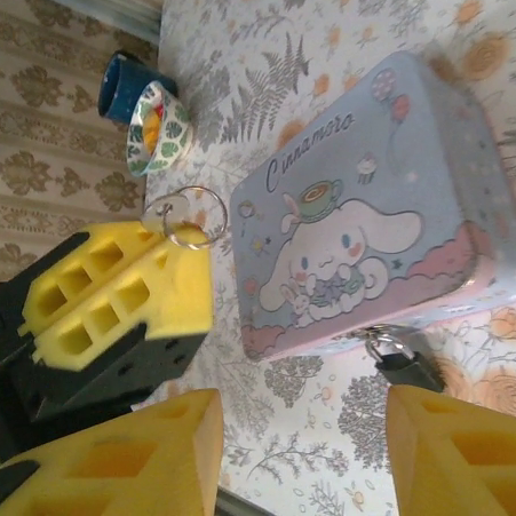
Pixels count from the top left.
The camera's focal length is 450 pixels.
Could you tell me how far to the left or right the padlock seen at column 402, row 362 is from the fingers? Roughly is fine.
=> 6 cm to the right
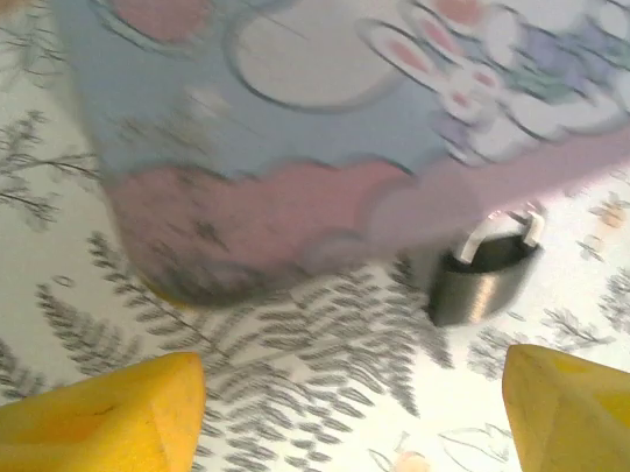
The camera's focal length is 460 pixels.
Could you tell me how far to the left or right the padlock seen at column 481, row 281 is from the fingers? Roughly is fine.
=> 4 cm to the right
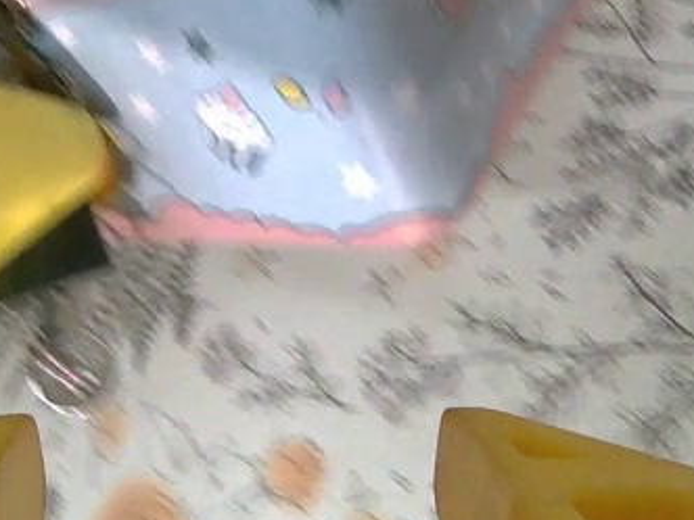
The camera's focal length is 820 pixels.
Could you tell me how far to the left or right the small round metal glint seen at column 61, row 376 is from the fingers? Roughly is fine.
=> 6 cm to the left
